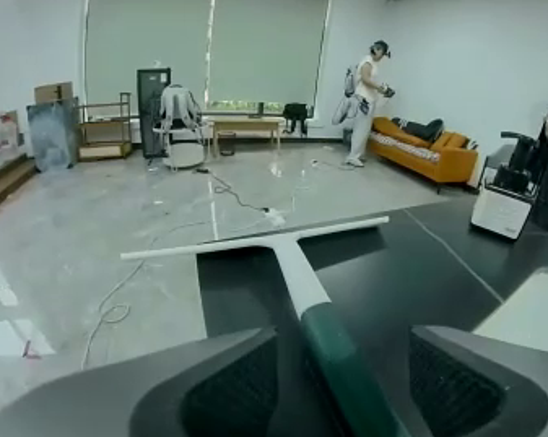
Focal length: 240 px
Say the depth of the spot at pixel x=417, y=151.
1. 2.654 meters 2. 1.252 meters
1
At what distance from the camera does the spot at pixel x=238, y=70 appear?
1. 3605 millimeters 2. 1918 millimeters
1
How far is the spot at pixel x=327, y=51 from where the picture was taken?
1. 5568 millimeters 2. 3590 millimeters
2
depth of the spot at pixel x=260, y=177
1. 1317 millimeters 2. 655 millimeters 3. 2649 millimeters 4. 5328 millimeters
3
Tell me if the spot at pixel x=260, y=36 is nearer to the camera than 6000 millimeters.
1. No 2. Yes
2
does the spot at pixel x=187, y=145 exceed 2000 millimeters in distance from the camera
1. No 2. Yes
2
